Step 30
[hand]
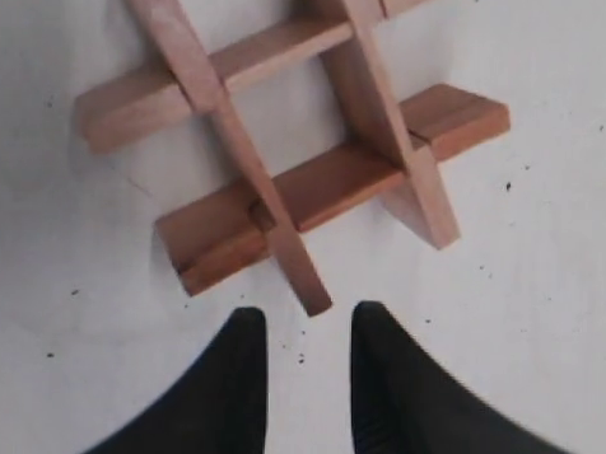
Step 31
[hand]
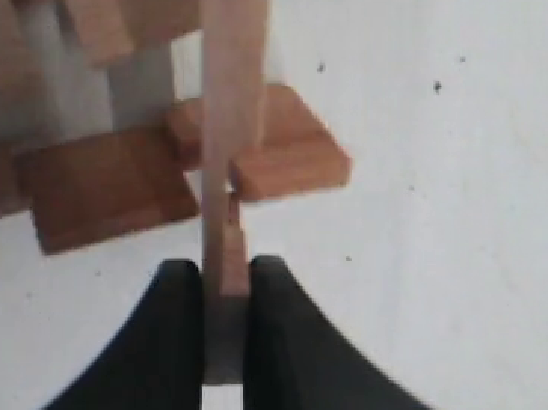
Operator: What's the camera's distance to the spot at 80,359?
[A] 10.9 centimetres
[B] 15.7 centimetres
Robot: B
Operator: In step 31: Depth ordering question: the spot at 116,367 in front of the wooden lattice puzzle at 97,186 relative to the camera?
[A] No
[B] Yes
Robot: B
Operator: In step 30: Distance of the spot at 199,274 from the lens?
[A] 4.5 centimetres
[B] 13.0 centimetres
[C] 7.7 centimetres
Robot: B
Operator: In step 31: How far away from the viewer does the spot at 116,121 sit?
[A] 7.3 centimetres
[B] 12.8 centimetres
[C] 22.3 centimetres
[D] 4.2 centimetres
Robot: B
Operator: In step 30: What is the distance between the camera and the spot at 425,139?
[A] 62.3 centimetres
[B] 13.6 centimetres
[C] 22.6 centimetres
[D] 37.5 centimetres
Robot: B
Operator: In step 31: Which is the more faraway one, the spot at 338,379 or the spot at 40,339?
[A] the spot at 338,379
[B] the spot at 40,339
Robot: B
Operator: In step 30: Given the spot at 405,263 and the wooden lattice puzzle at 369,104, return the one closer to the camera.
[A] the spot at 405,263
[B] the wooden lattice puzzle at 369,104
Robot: B
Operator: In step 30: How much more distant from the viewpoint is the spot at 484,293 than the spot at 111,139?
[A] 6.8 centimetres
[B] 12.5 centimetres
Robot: A
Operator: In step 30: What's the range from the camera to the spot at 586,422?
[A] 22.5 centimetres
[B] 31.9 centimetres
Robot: A
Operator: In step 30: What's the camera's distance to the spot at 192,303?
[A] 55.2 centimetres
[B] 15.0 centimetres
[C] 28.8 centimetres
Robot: B
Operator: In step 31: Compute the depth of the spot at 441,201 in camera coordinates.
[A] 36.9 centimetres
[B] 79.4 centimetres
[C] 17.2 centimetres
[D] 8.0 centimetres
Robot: C
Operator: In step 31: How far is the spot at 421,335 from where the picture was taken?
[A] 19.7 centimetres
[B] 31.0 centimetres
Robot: A
